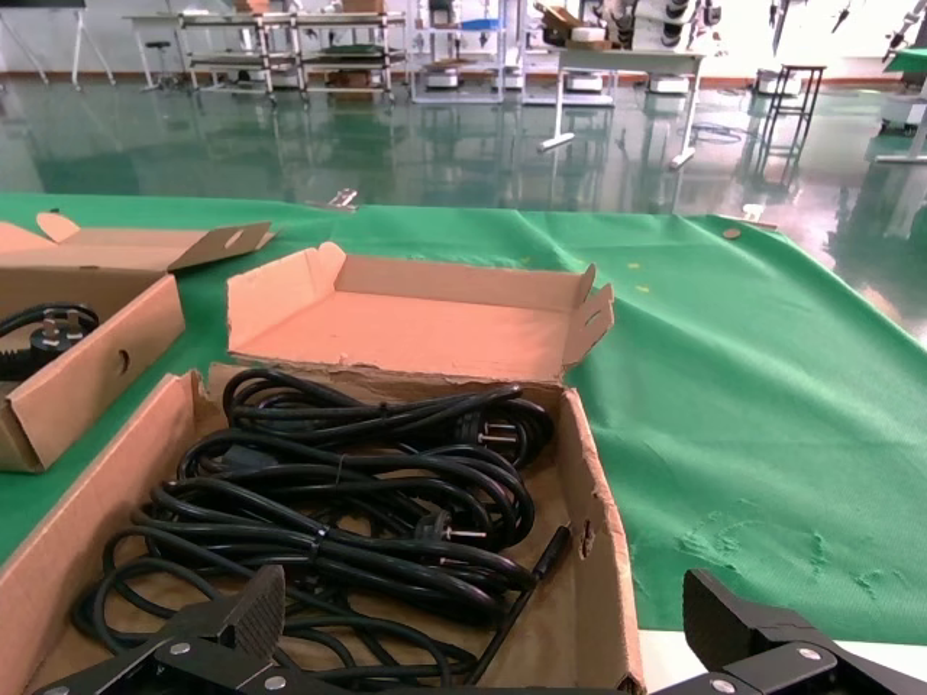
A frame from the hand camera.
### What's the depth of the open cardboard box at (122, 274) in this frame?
468 millimeters

